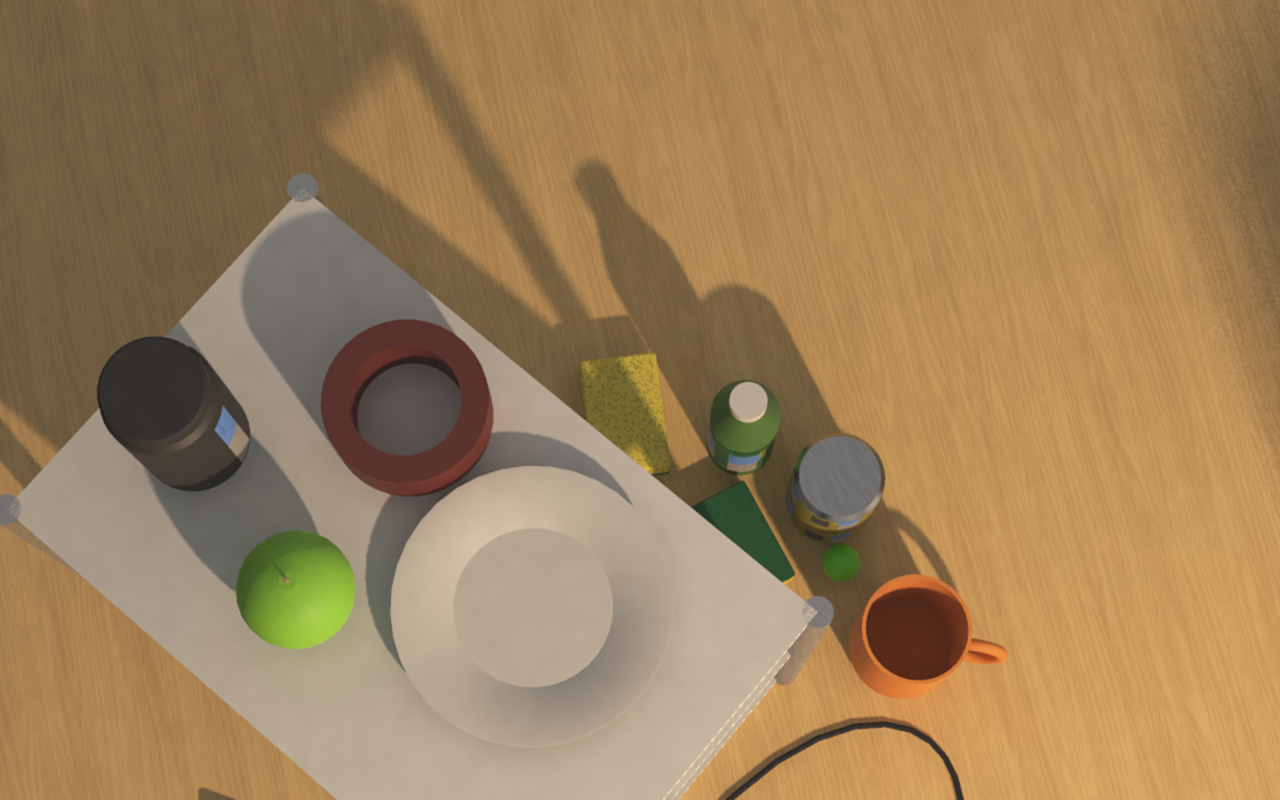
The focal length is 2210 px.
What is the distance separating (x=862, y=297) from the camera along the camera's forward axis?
1930mm

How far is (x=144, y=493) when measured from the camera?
1.520 metres

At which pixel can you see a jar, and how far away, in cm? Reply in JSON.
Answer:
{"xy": [173, 413], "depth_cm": 138.4}

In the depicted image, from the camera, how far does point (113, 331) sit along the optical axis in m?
1.922

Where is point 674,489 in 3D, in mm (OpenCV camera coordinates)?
(30, 77, 1890)

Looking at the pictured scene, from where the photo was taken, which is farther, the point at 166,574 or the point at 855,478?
the point at 855,478

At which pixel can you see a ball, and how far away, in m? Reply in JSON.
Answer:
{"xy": [841, 562], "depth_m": 1.843}

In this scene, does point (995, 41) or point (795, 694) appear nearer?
point (795, 694)

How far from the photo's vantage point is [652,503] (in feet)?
4.983

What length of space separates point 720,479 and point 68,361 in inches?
22.60

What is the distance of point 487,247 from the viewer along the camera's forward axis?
6.365 ft

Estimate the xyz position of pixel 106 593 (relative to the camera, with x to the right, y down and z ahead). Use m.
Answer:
(-0.363, 0.132, 1.504)

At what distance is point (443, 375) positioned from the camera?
154.0 cm

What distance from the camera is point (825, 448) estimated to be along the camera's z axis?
1.785 metres

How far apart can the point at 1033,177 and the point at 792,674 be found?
0.508 meters

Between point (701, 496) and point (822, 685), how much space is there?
0.190 metres

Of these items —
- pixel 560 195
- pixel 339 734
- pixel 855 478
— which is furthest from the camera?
pixel 560 195

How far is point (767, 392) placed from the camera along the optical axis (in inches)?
70.34

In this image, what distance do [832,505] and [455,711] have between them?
16.89 inches
